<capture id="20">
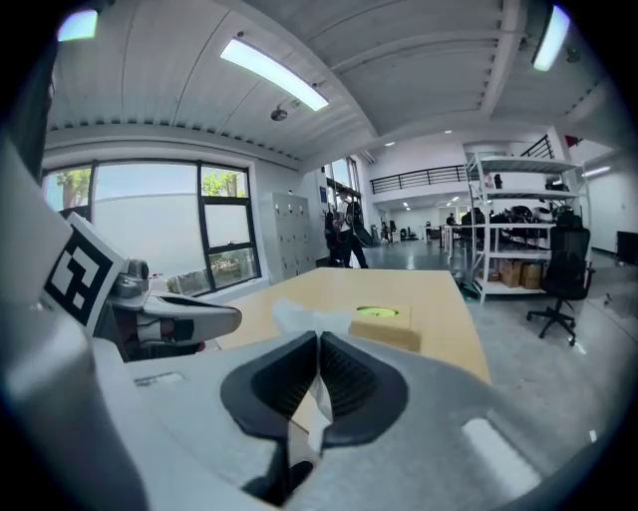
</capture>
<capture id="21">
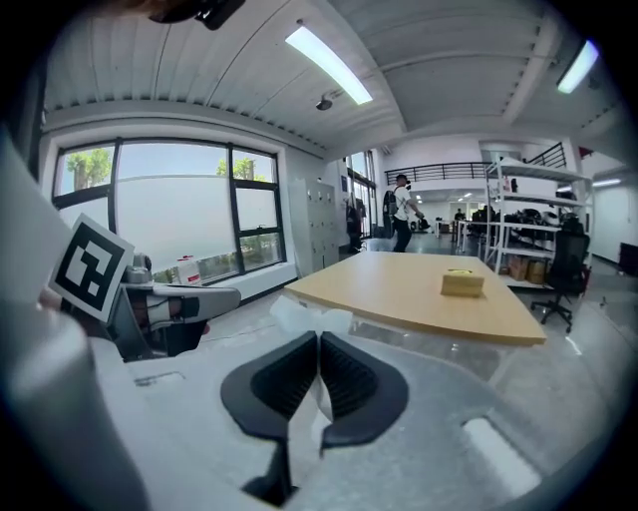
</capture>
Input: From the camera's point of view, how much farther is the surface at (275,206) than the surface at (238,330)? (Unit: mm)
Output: 1181 mm
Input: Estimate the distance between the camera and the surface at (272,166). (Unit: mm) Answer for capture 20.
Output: 2727 mm
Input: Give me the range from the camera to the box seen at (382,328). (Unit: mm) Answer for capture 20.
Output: 293 mm
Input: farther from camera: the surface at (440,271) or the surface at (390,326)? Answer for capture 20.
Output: the surface at (440,271)
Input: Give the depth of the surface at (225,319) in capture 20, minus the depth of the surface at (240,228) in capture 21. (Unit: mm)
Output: -2148 mm
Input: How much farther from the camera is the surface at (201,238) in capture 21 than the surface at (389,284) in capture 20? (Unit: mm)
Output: 1079 mm
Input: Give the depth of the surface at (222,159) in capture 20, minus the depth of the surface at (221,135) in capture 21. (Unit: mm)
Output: 415 mm
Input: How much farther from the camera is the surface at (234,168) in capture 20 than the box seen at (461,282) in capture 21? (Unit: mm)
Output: 1919 mm
